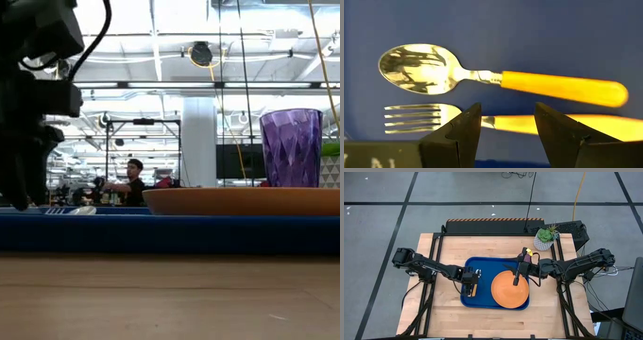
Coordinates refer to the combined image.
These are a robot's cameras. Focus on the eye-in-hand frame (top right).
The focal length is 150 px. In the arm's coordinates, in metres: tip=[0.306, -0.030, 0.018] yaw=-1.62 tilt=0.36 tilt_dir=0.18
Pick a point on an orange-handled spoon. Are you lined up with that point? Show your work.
Orange-handled spoon: at (498, 76)
Where the gripper would land: (508, 107)
Gap right in the image ≈ -0.009 m
Gap up in the image ≈ 0.027 m
Image right, in the arm's axes = (cos(yaw), sin(yaw)) = (cos(-1.62), sin(-1.62)) = (-0.049, -0.999)
Image up, in the arm's axes = (-sin(yaw), cos(yaw)) = (0.999, -0.049)
Move = gap right × image right + gap up × image up = -0.009 × (-0.049, -0.999) + 0.027 × (0.999, -0.049) = (0.027, 0.008) m
Target = tip + move = (0.306, -0.030) + (0.027, 0.008) = (0.333, -0.022) m
Length of the move = √(0.027² + 0.008²) = 0.028 m
Lined up (within 0.02 m)? 0.028 ≥ 0.02, so no
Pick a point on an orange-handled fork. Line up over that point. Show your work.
Orange-handled fork: at (428, 116)
Where the gripper would land: (508, 107)
Gap right in the image ≈ -0.076 m
Gap up in the image ≈ -0.009 m
Image right, in the arm's axes = (cos(yaw), sin(yaw)) = (cos(-1.62), sin(-1.62)) = (-0.049, -0.999)
Image up, in the arm's axes = (-sin(yaw), cos(yaw)) = (0.999, -0.049)
Move = gap right × image right + gap up × image up = -0.076 × (-0.049, -0.999) + (-0.009) × (0.999, -0.049) = (-0.005, 0.076) m
Target = tip + move = (0.306, -0.030) + (-0.005, 0.076) = (0.301, 0.046) m
Length of the move = √((-0.005)² + 0.076²) = 0.076 m
Lined up to begin with (within 0.02 m)? 0.076 ≥ 0.02, so no
